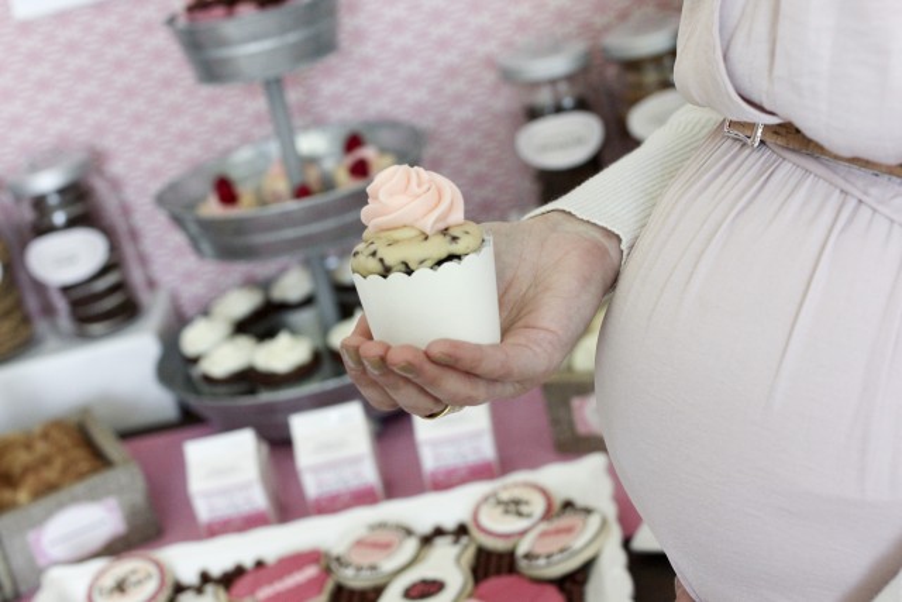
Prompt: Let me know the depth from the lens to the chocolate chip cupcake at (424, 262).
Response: 91.3 centimeters

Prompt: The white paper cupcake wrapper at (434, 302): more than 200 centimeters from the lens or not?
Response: No

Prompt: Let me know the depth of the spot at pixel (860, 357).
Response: 80.7 centimeters

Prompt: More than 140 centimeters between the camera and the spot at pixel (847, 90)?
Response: No

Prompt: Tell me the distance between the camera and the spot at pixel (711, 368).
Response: 85.4 centimeters

